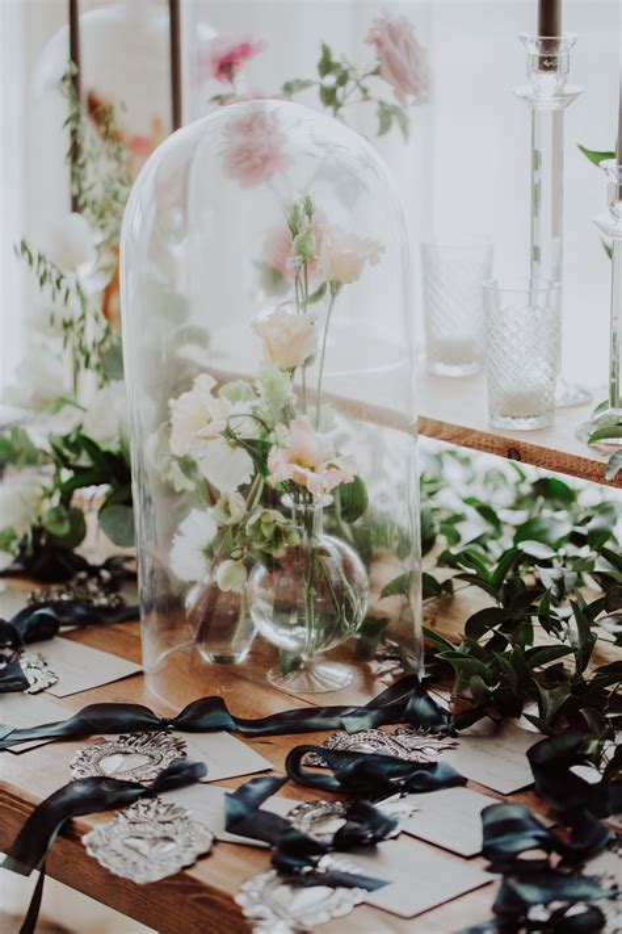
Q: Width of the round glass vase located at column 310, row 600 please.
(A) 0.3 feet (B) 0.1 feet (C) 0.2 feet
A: A
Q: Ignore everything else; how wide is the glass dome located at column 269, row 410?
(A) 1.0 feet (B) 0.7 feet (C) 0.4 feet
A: B
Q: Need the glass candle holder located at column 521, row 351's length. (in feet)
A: 0.4 feet.
